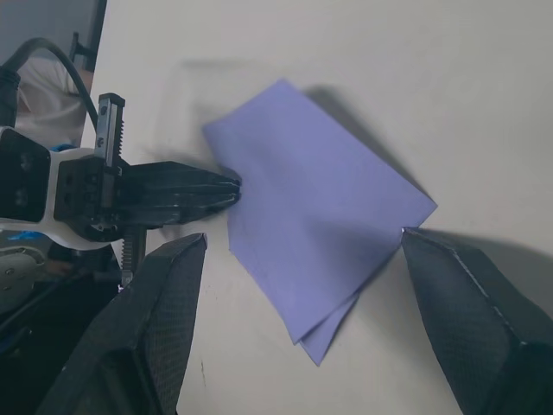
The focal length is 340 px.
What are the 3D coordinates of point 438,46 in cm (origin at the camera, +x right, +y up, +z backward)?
(5.3, 5.1, -10.9)

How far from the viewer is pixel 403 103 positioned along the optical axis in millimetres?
114

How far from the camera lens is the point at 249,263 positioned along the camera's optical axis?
0.159 metres

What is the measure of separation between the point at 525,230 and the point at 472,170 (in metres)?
0.021

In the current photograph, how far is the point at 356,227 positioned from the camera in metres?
0.115

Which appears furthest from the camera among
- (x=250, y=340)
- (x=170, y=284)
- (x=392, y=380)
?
(x=250, y=340)

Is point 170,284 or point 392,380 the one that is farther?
point 392,380

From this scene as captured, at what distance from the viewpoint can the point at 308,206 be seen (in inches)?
5.18

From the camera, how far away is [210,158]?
21.3 centimetres

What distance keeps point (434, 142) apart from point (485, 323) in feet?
0.194

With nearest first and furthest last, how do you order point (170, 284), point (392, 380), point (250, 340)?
point (170, 284), point (392, 380), point (250, 340)

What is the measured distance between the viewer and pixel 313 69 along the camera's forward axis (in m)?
0.149

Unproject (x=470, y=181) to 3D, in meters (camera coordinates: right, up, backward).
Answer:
(0.055, 0.007, -0.096)

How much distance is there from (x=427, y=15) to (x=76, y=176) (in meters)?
0.180

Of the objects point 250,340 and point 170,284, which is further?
point 250,340

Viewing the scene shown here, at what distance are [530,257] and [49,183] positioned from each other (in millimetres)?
205

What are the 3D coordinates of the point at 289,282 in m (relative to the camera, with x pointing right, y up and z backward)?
(0.005, -0.031, -0.134)

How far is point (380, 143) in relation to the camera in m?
0.117

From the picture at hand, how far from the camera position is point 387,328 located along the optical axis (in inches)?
4.27

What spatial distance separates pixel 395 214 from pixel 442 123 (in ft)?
0.104

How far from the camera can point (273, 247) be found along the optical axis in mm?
144

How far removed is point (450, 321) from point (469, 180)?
4.2 cm

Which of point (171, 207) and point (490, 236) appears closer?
point (490, 236)
